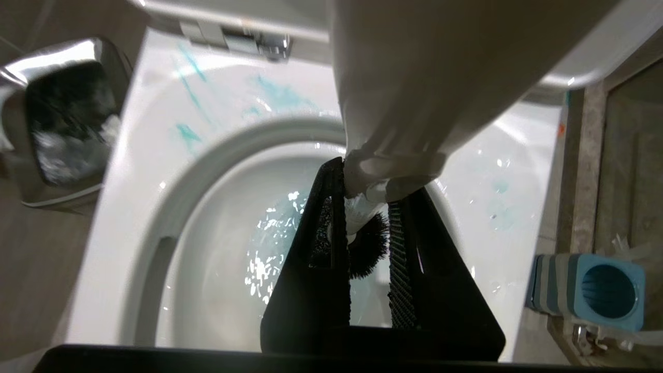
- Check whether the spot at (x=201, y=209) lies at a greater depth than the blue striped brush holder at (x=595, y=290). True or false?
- False.
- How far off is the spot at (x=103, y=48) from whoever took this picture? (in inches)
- 18 in.
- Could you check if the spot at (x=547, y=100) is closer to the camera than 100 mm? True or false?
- False.
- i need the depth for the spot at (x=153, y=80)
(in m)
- 0.32 m.
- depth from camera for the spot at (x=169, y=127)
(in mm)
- 309 mm.
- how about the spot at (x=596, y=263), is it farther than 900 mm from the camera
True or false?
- False.
